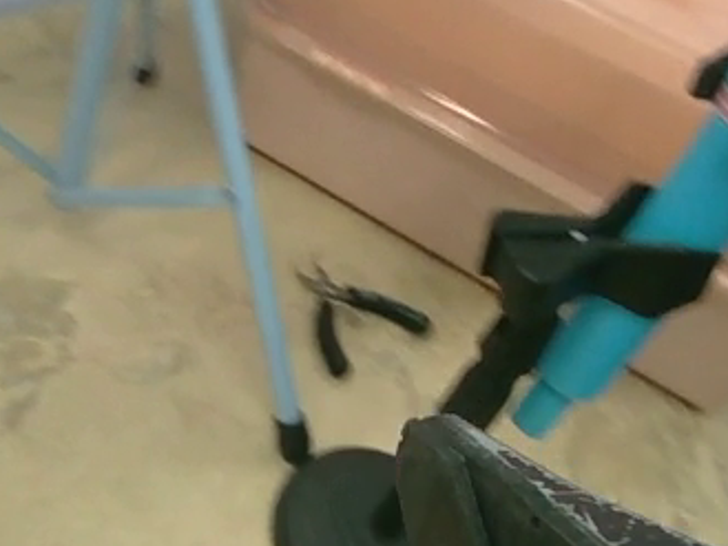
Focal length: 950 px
### Which is farther out, the spot at (410, 248) or the spot at (94, 193)?
A: the spot at (94, 193) B: the spot at (410, 248)
B

### Tell me the distance between the camera and the spot at (383, 303).
A: 63.8 cm B: 29.6 cm C: 137.8 cm D: 297.3 cm
A

### is the spot at (481, 122) further away than 100 cm from cam
A: No B: Yes
A

### From where the camera sits, does the spot at (229, 259) lie nearer than the spot at (209, 445)?
A: No B: Yes
A

### What is the distance between the camera and the spot at (676, 237)?
A: 36.1 cm B: 3.7 cm C: 16.9 cm D: 8.0 cm
A

### What is the true 3D distance from the spot at (94, 193) to the spot at (481, 122)?
A: 11.3 cm B: 54.8 cm C: 24.9 cm
C

### Measure how far the spot at (383, 303) and the spot at (209, 445) are from each other.
A: 17.3 cm B: 8.8 cm
A

